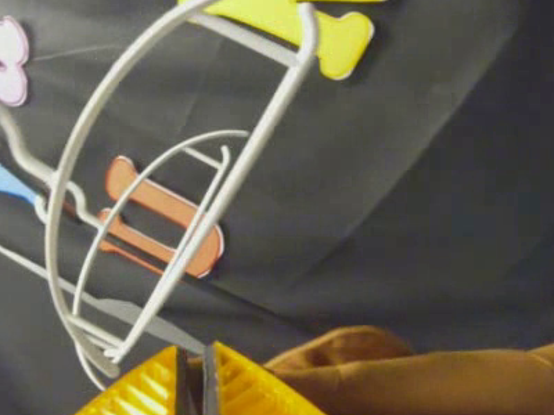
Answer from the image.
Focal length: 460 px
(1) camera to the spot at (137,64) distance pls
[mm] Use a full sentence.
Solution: The camera is separated from the spot at (137,64) by 664 mm.
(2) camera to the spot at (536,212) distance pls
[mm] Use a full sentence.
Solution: The camera is separated from the spot at (536,212) by 748 mm.
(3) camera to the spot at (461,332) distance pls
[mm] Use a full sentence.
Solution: The camera is separated from the spot at (461,332) by 916 mm.
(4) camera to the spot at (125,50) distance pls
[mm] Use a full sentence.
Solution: The camera is separated from the spot at (125,50) by 646 mm.
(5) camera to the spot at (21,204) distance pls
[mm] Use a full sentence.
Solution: The camera is separated from the spot at (21,204) by 935 mm.
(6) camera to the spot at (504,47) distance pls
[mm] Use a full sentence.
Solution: The camera is separated from the spot at (504,47) by 539 mm.
